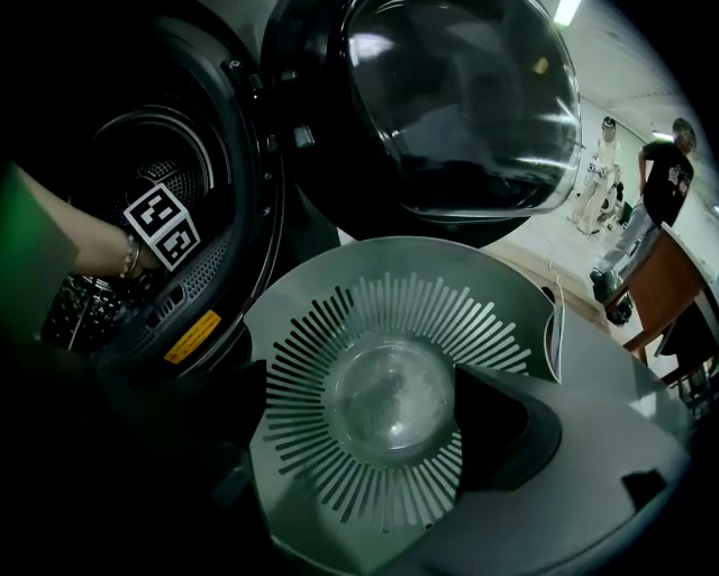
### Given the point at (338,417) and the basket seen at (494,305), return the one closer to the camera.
the basket seen at (494,305)

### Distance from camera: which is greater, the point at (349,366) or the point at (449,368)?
the point at (349,366)

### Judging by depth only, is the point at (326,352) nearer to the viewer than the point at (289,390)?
no

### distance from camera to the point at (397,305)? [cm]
31.4 cm

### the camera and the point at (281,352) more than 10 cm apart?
yes

